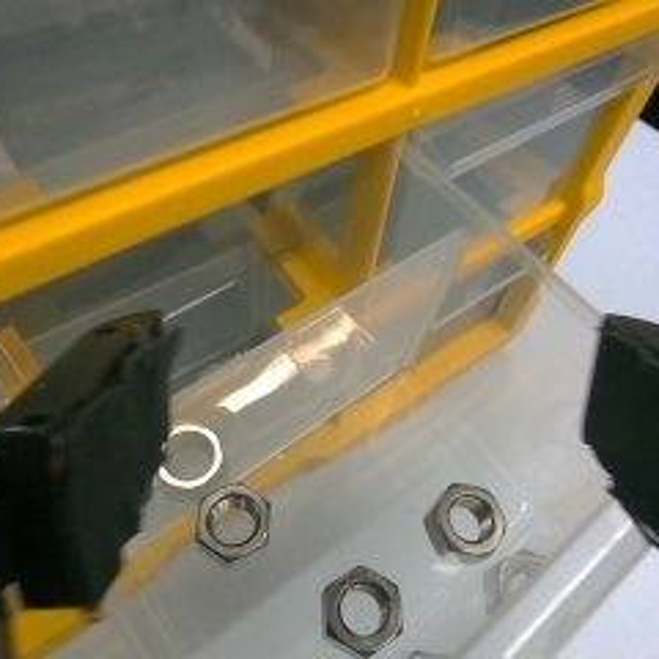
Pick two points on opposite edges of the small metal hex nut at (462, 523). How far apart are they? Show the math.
Physical size ~ 2.2 cm
Opposite edges: (431, 540), (497, 506)
Size in pixels = sqrt((497 - 431)**2 + (540 - 506)**2) = 74 px
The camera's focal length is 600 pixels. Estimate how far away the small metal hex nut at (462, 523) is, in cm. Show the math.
Distance from the camera = focal length * physical size / size in pixels = 600 * 2.2 / 74 = 17.8 cm
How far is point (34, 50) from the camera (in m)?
0.098
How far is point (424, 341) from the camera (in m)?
0.189
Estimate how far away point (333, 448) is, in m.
0.314
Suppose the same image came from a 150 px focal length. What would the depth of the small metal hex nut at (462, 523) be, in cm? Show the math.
Distance from the camera = focal length * physical size / size in pixels = 150 * 2.2 / 74 = 4.5 cm
